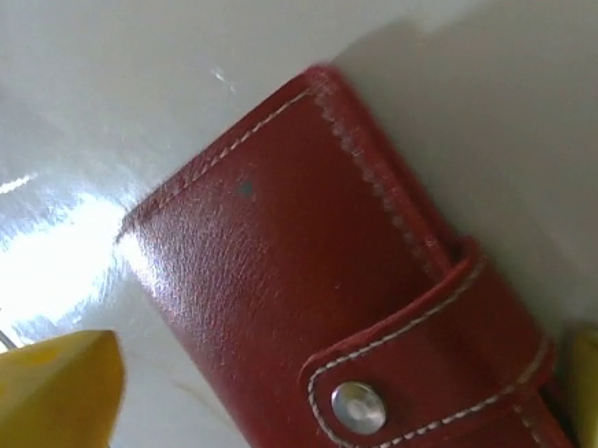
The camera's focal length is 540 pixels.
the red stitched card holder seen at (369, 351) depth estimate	8.6 centimeters
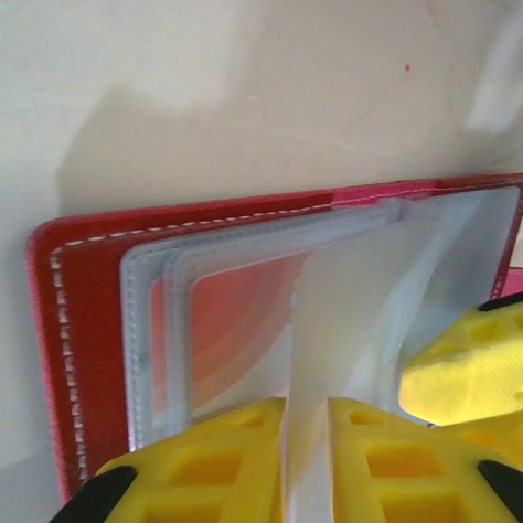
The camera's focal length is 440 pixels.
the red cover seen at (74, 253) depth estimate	6.3 centimeters
